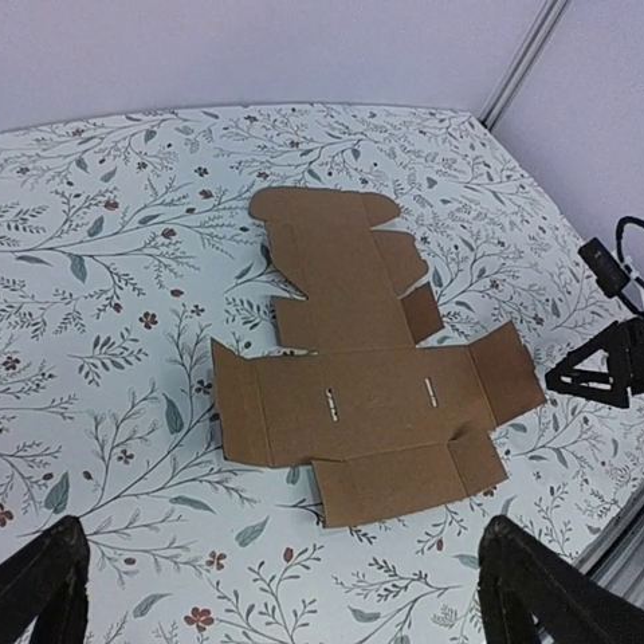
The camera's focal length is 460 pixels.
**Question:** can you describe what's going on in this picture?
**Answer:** an unfolded brown cardboard box is lying on a white surface printed with leafy branches and small reddish flowers. dark gripper fingers show at the bottom corners, and a black mechanical part with a cable pokes in from the right. pale panels stand behind and to the right of the surface.

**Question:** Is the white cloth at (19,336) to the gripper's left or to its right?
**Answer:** left

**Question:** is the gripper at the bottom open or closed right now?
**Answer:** it's open, with its two dark fingers spread wide apart.

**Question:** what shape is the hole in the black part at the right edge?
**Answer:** roughly triangular

